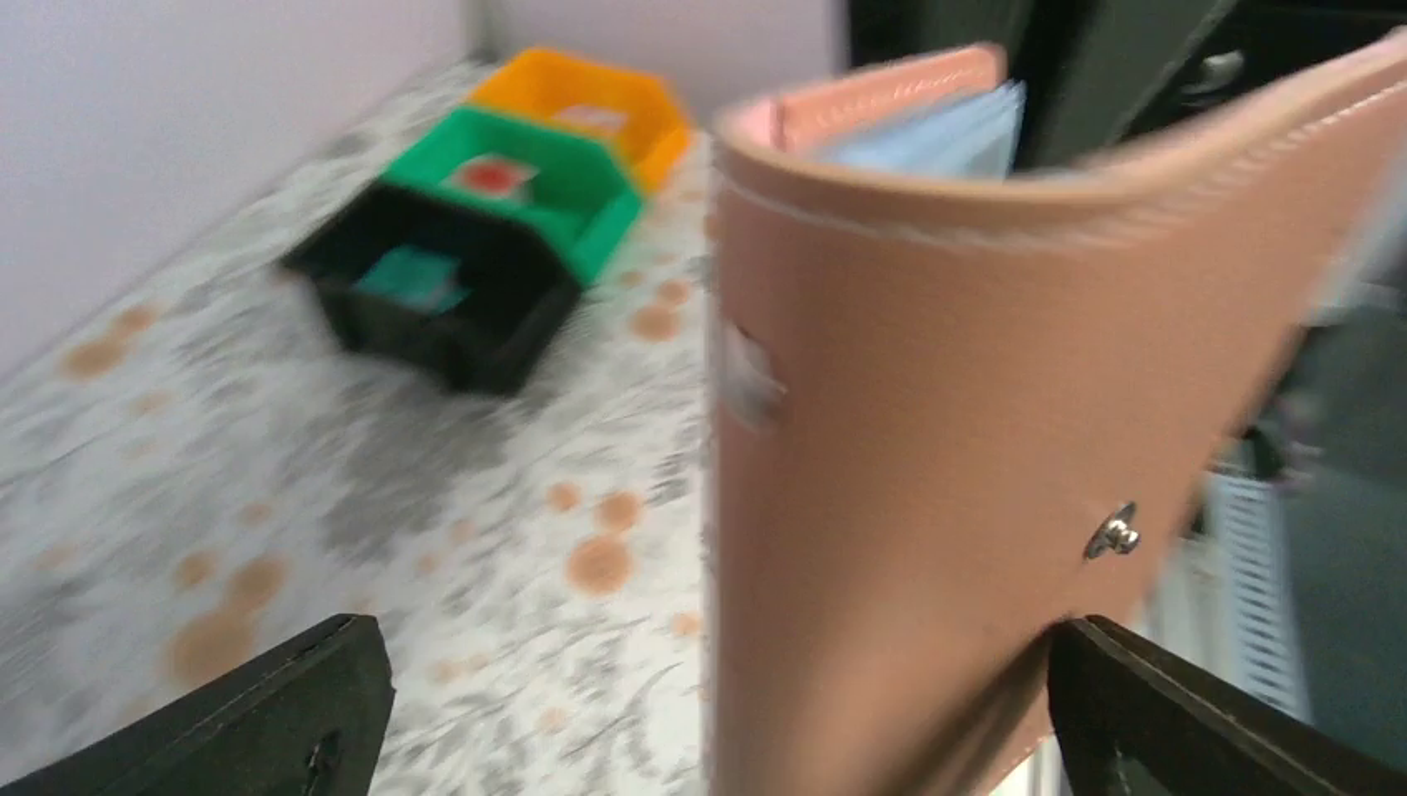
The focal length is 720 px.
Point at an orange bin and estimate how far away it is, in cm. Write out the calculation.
Position in the image: (613, 103)
Endpoints: (509, 63), (683, 151)
Apparent size = sqrt((683 - 509)^2 + (151 - 63)^2) = 195 px
Actual size ≈ 18.6 cm
Depth = focal length * actual size / apparent size = 720 * 18.6 / 195 = 68.7 cm
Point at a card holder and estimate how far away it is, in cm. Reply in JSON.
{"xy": [1017, 335], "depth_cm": 4.8}
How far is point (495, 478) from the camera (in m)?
0.48
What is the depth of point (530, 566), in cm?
44.7
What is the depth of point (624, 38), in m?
0.82
